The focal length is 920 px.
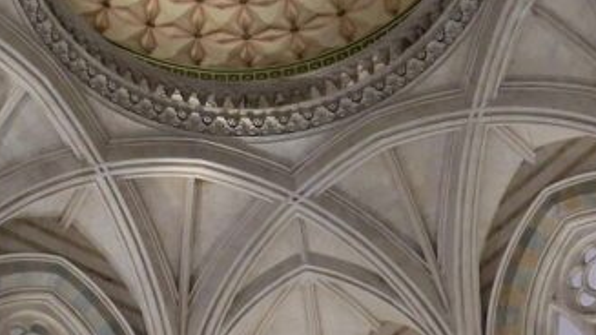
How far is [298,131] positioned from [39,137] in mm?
3935

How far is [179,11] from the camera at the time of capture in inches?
603

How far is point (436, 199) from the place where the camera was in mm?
14359

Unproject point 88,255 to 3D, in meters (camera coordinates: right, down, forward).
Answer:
(-3.29, 1.39, 14.35)

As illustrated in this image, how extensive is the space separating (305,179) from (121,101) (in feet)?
10.0

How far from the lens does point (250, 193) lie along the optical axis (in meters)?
14.4

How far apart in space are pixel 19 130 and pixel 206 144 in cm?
285

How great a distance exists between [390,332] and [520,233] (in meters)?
2.79

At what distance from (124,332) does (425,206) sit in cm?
497

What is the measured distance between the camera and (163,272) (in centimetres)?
1433

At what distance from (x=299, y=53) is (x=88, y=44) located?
11.9 ft

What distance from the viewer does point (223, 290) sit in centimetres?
1438

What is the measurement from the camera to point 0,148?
13055 millimetres

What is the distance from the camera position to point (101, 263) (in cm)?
1442

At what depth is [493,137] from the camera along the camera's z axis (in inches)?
541

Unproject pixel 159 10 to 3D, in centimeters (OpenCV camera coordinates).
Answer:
(-232, -264, 1521)

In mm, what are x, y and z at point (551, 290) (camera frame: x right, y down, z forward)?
(3521, 1712, 13455)

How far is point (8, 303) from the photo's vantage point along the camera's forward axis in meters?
13.1
